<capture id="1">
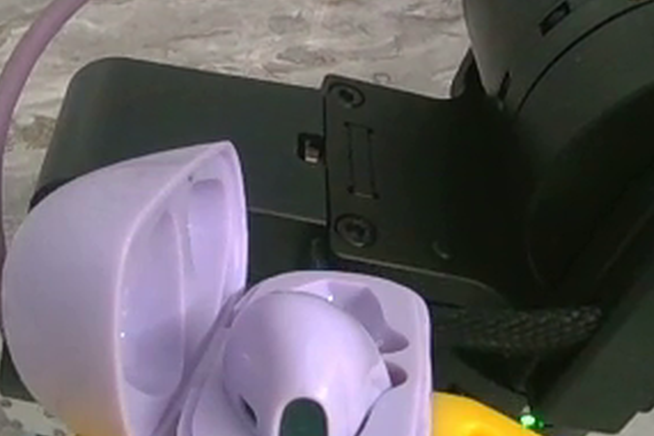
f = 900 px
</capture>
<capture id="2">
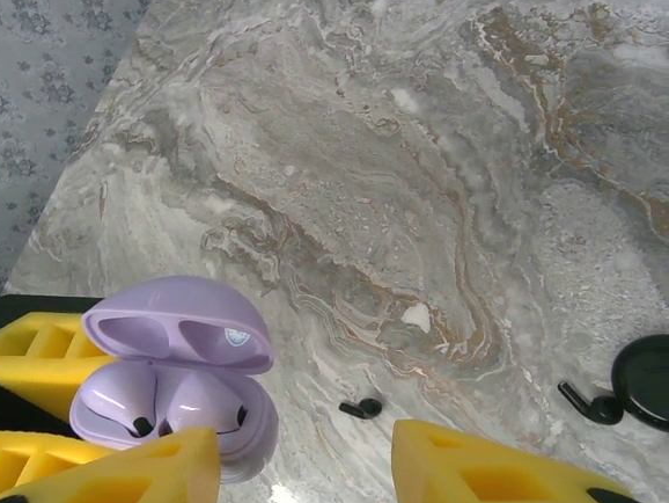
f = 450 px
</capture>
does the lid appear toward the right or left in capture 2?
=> left
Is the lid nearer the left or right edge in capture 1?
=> left
